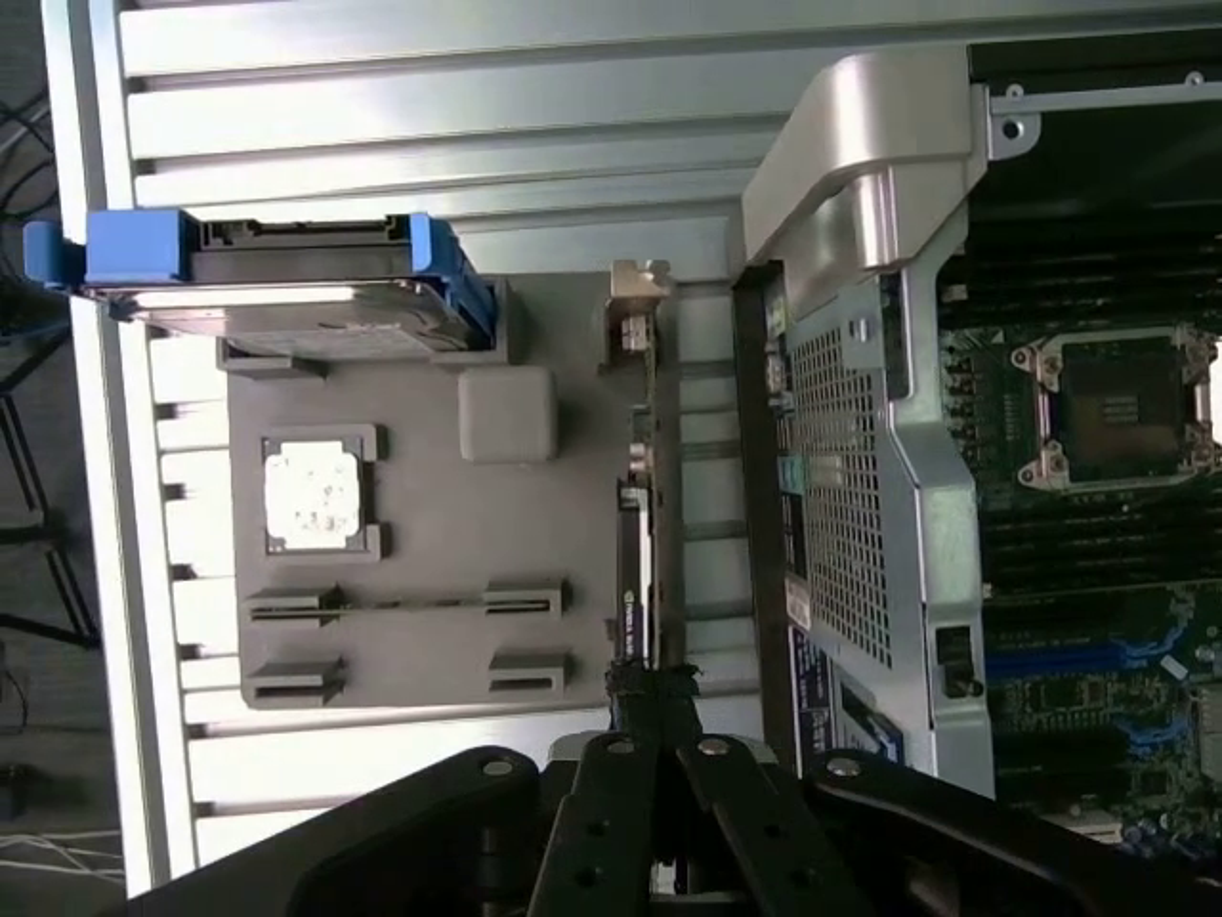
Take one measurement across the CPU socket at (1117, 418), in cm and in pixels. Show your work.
Actual span ~ 7.5 cm
Edges: (1111, 330), (1122, 488)
Span in the image = sqrt((1122 - 1111)**2 + (488 - 330)**2) = 158 px
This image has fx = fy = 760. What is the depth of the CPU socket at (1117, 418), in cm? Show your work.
Distance = focal length * actual span / span in the image = 760 * 7.5 / 158 = 36.1 cm
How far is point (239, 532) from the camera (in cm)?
36.1
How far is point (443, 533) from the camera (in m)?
0.366
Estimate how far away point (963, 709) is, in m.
0.206
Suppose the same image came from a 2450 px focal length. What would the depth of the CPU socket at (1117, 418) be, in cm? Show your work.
Distance = focal length * actual span / span in the image = 2450 * 7.5 / 158 = 116.3 cm
